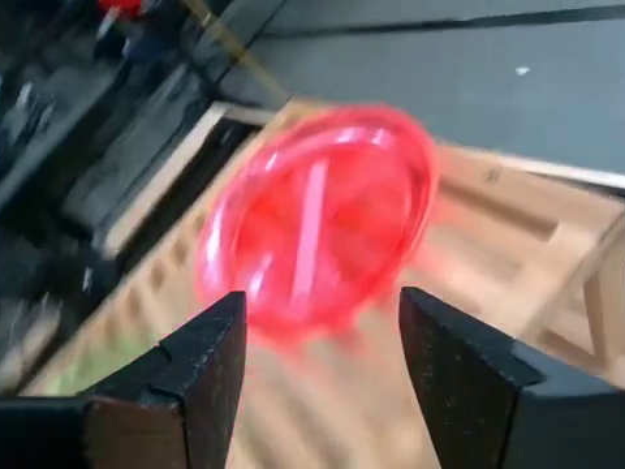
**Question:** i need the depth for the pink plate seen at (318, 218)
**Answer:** 0.258 m

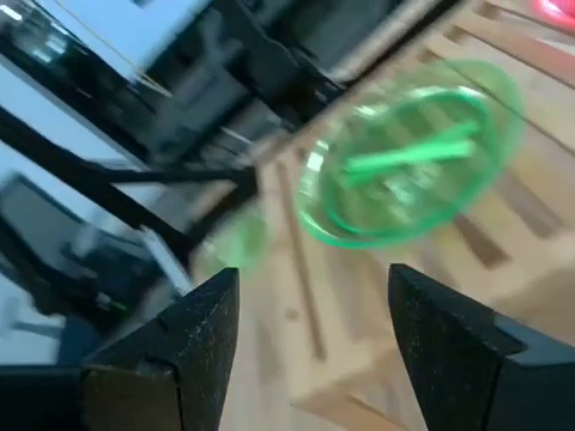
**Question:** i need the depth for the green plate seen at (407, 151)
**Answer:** 0.275 m

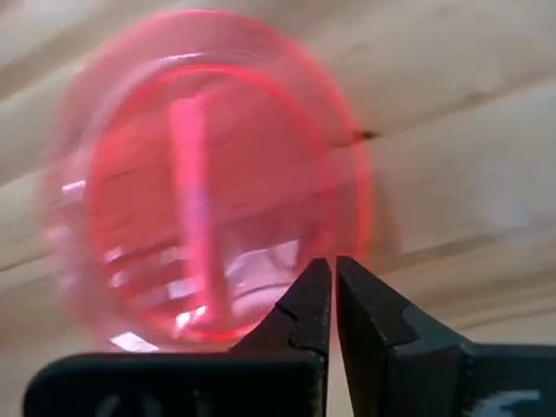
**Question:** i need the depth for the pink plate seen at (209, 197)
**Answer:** 0.168 m

